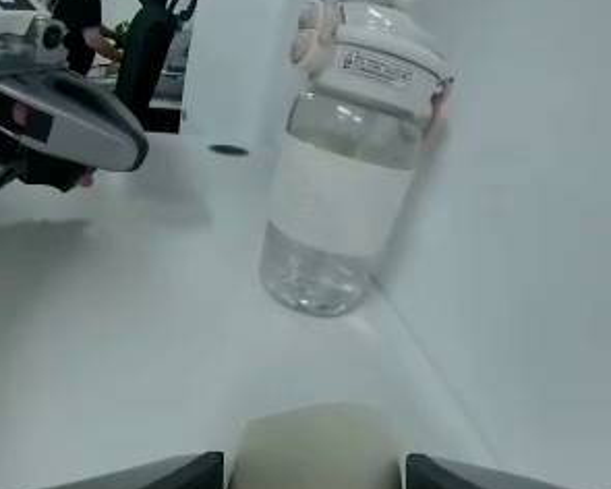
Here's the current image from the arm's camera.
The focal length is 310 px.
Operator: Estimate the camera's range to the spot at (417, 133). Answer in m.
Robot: 0.16
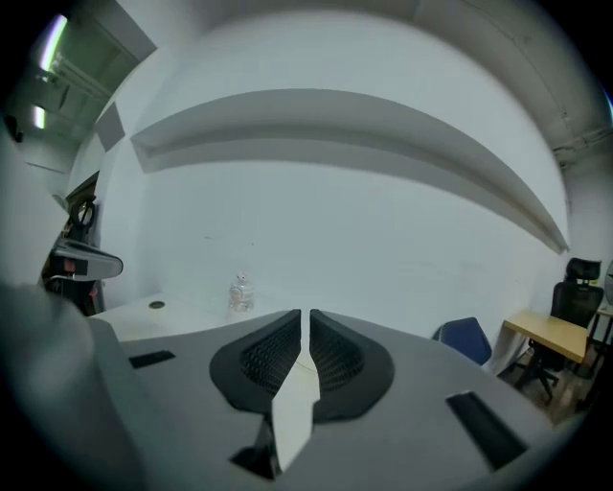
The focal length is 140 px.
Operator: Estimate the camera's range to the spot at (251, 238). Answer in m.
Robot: 0.42
